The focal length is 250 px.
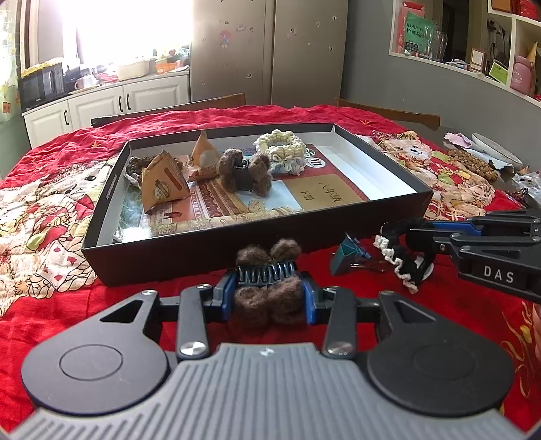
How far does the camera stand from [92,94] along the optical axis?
1.248 meters

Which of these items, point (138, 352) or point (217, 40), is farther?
point (217, 40)

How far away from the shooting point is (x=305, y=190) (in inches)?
10.77

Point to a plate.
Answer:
[494, 151]

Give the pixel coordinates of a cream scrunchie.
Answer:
[281, 146]

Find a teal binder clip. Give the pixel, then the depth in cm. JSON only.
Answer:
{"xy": [348, 252], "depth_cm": 17.8}

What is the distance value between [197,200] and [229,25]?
4.102 feet

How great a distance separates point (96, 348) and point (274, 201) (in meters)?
0.215

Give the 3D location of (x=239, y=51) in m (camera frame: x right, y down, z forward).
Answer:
(-0.155, -0.872, 1.130)

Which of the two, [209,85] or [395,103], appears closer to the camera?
[395,103]

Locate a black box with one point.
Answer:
(237, 245)

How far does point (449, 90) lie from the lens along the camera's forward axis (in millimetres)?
767

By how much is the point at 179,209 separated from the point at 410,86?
124.8cm

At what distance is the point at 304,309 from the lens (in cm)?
12.4

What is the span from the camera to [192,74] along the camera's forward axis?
114.4 cm

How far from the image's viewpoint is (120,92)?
4.361 feet

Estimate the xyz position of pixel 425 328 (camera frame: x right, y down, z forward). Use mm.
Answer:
(48, 35, 60)

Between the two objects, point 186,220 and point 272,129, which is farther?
point 272,129

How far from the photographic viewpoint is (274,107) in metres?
0.570

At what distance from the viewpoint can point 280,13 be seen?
1.045 metres

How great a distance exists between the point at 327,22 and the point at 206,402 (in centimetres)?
163.8
